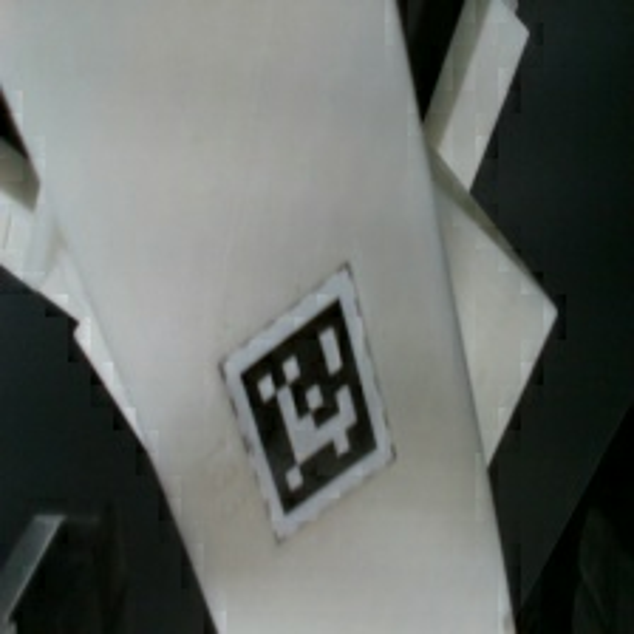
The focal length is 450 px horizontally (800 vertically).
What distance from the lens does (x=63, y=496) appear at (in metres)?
0.273

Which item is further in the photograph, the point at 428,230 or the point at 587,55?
the point at 587,55

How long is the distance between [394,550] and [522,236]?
0.206m

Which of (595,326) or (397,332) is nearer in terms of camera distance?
(397,332)

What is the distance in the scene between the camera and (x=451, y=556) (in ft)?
0.300

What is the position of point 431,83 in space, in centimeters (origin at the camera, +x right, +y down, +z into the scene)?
(5.8, -6.8, 23.7)

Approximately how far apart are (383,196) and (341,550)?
0.133 feet

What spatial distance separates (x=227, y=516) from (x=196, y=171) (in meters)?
0.037

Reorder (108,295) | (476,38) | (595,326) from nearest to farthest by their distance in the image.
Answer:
(108,295)
(476,38)
(595,326)

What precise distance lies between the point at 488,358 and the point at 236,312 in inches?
2.83

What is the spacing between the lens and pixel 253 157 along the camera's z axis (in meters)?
0.072

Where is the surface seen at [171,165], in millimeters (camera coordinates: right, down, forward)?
(-24, -13, 72)

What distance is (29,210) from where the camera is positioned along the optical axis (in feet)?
0.673

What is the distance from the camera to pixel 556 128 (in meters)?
0.248

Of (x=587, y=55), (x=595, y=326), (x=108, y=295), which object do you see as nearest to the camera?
(x=108, y=295)

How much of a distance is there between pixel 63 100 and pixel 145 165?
0.50 inches

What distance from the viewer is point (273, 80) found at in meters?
0.070

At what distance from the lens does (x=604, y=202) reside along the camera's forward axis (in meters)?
0.261

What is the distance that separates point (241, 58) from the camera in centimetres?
6.9

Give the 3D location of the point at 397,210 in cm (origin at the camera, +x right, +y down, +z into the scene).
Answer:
(1.3, -1.0, 7.6)

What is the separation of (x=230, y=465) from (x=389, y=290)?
3.4cm

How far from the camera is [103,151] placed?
0.231ft

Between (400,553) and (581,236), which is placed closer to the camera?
(400,553)
